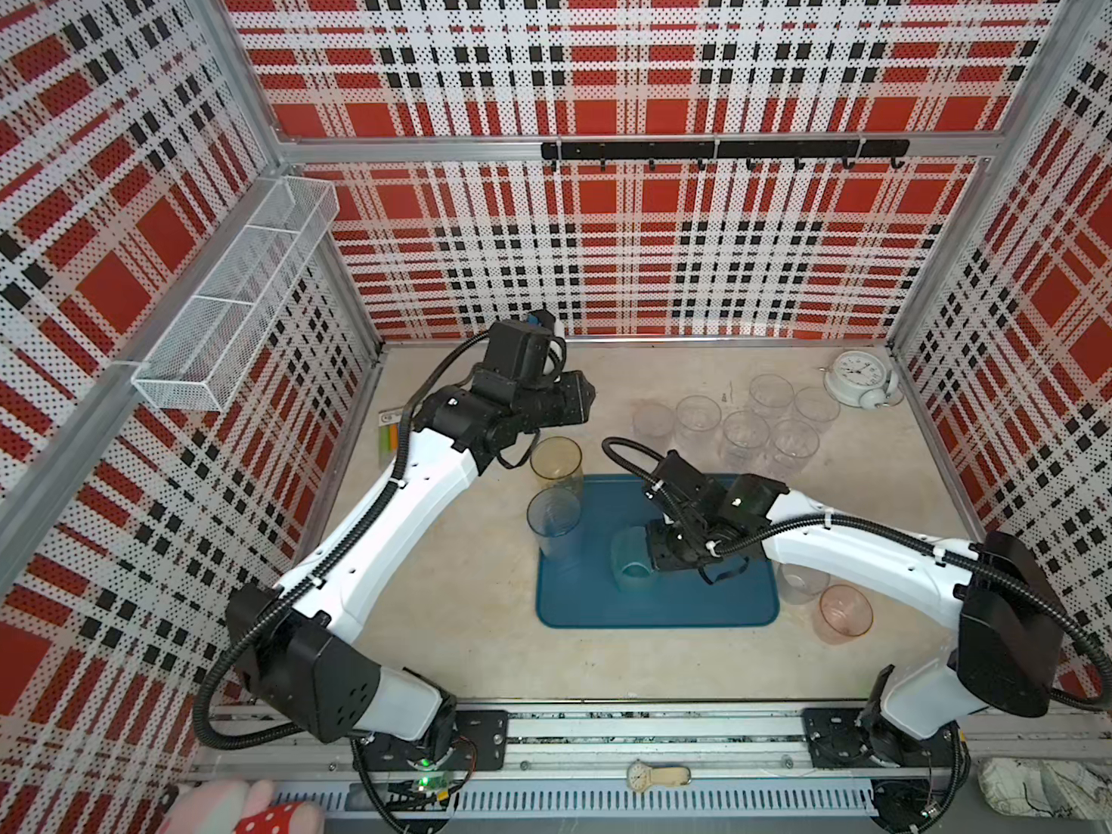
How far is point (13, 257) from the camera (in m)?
0.529
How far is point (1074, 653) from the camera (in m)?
0.812
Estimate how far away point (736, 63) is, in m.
0.829
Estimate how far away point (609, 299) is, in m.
1.221
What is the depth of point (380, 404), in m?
1.123
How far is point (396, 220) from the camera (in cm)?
104.2
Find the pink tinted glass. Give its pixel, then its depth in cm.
(842, 614), 85.5 cm
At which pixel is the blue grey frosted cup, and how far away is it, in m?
(567, 543), 0.889 m
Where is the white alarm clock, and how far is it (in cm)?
(859, 378), 110.8 cm
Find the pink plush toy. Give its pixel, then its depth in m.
(223, 804), 0.659 m
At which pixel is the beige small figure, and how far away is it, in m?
(641, 776), 0.708 m
